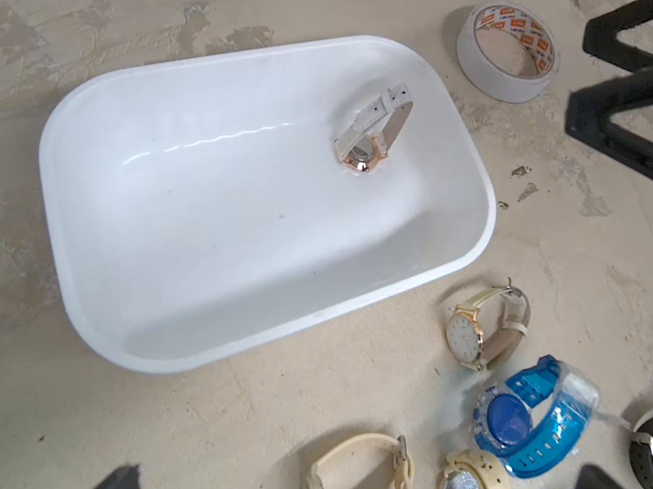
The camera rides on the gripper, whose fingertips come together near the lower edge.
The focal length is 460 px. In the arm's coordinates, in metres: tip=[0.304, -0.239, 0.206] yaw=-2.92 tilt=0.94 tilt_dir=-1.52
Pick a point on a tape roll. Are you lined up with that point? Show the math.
Tape roll: pixel (507, 51)
Where the gripper would land if lowered vertically: (288, 470)
Error right in the picture: about 0.182 m
Error up in the picture: about 0.328 m
Picture right, in the arm's axes = (cos(yaw), sin(yaw)) = (cos(-2.92), sin(-2.92)) = (-0.976, -0.220)
Picture up, in the arm's axes = (-sin(yaw), cos(yaw)) = (0.220, -0.976)
Move = error right * picture right + error up * picture up = 0.182 * (-0.976, -0.220) + 0.328 * (0.220, -0.976) = (-0.105, -0.360) m
New position = tip + move = (0.304, -0.239) + (-0.105, -0.360) = (0.199, -0.599) m
Distance to move = sqrt((-0.105)^2 + (-0.360)^2) = 0.375 m
Lined up (within 0.02 m)? 0.375 >= 0.02, so no
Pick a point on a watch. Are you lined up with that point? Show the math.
Watch: pixel (367, 136)
Where the gripper would land if lowered vertically: (288, 470)
Error right in the picture: about 0.040 m
Error up in the picture: about 0.199 m
Picture right, in the arm's axes = (cos(yaw), sin(yaw)) = (cos(-2.92), sin(-2.92)) = (-0.976, -0.220)
Picture up, in the arm's axes = (-sin(yaw), cos(yaw)) = (0.220, -0.976)
Move = error right * picture right + error up * picture up = 0.040 * (-0.976, -0.220) + 0.199 * (0.220, -0.976) = (0.005, -0.203) m
New position = tip + move = (0.304, -0.239) + (0.005, -0.203) = (0.309, -0.442) m
Distance to move = sqrt(0.005^2 + (-0.203)^2) = 0.203 m
Lined up (within 0.02 m)? 0.203 >= 0.02, so no
